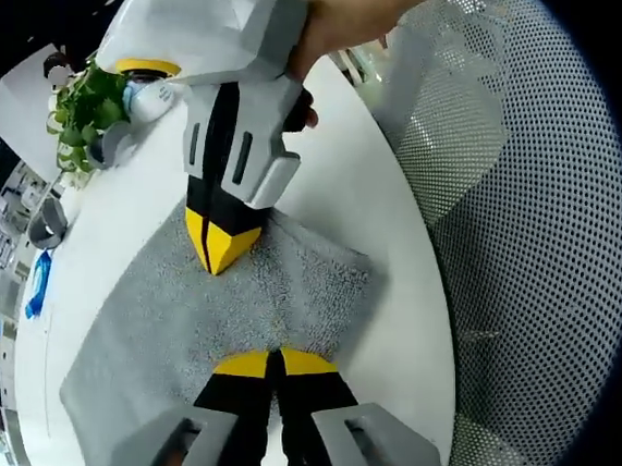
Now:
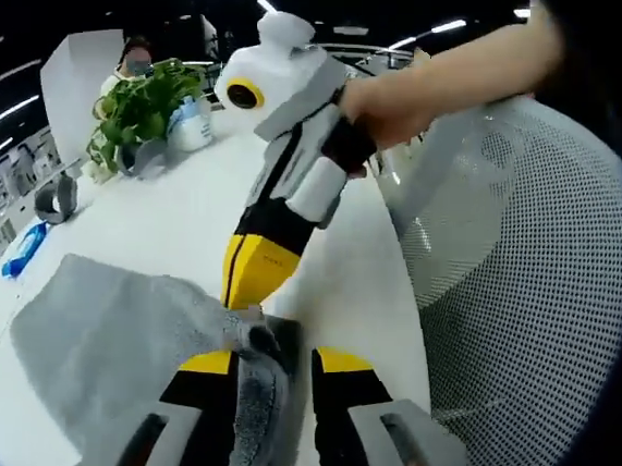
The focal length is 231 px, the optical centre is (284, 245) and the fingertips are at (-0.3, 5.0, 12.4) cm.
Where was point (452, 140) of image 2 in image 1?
[430, 34]
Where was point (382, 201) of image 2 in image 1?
[368, 112]
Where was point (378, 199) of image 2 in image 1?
[362, 112]
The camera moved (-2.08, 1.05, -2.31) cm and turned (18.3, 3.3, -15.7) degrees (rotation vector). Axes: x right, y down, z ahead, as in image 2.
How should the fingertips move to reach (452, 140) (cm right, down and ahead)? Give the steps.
In image 1: (430, 34)
Lens distortion: too large to triangulate
Estimated depth ≈ 17.5 cm
Right of the camera ≈ 17.6 cm
Down from the camera ≈ -10.9 cm
Offset = (right, down, depth) - fingertips = (17.6, -10.9, 17.5) - (-0.3, 5.0, 12.4) = (17.9, -15.9, 5.1) cm
Between the fingers? no
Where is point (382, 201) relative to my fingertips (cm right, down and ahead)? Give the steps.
In image 1: (368, 112)
Lens distortion: too large to triangulate
Estimated depth ≈ 28.0 cm
Right of the camera ≈ 12.9 cm
Down from the camera ≈ -5.7 cm
Offset = (right, down, depth) - fingertips = (12.9, -5.7, 28.0) - (-0.3, 5.0, 12.4) = (13.2, -10.7, 15.6) cm
Between the fingers? no
